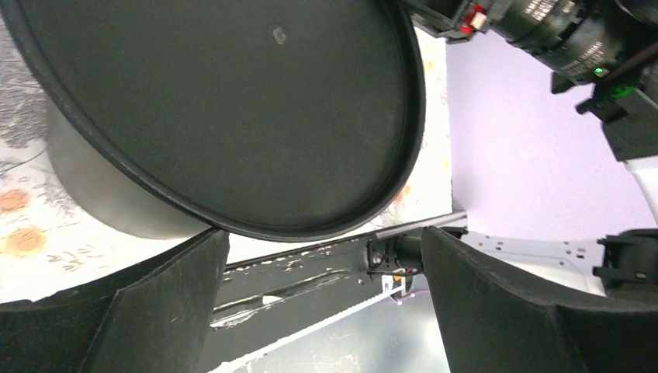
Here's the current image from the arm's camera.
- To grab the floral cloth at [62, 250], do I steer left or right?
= left
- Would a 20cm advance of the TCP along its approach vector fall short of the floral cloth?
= No.
